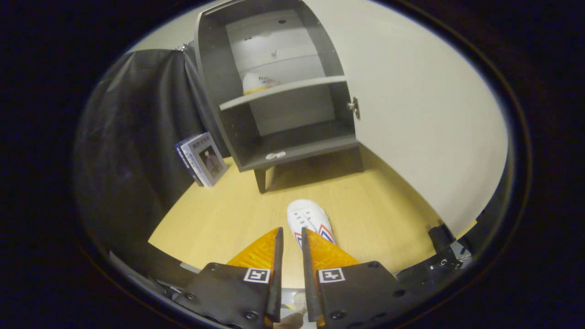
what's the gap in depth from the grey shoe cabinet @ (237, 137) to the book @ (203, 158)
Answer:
Depth-wise, the book @ (203, 158) exceeds the grey shoe cabinet @ (237, 137) by 16.5 cm.
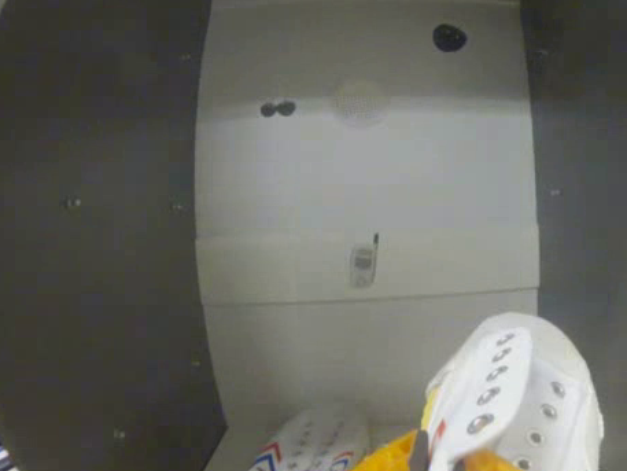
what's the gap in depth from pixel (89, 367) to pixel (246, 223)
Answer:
Depth-wise, pixel (246, 223) exceeds pixel (89, 367) by 19.9 cm.
